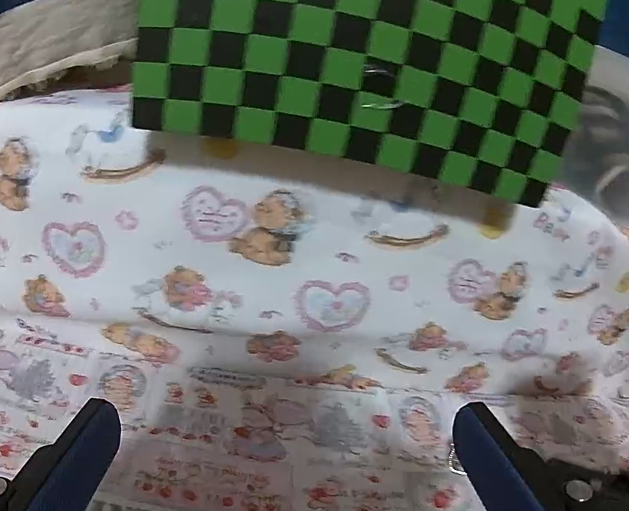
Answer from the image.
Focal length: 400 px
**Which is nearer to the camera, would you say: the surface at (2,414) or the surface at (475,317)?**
The surface at (2,414).

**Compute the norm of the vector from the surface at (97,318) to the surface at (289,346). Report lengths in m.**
0.108m.

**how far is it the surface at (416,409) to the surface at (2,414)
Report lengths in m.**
0.236m.

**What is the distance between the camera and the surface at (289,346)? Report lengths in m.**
0.214m.

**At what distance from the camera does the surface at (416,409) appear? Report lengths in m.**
0.224m.

